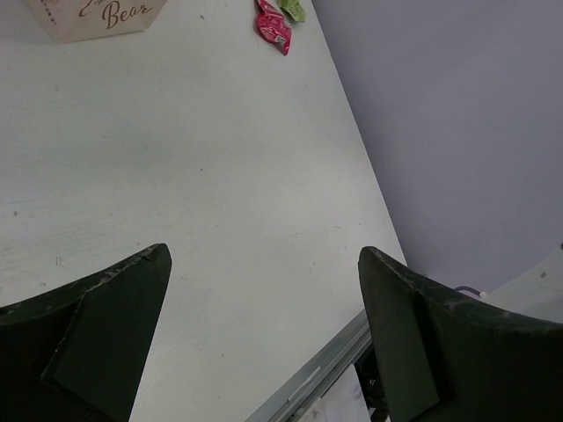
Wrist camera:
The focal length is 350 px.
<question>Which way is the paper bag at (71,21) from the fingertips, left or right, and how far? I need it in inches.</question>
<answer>left: 6.8 in</answer>
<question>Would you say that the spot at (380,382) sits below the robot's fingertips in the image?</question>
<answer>yes</answer>
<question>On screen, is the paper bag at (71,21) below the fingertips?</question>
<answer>no</answer>
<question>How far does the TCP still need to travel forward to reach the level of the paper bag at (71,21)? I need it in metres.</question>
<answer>0.235 m</answer>
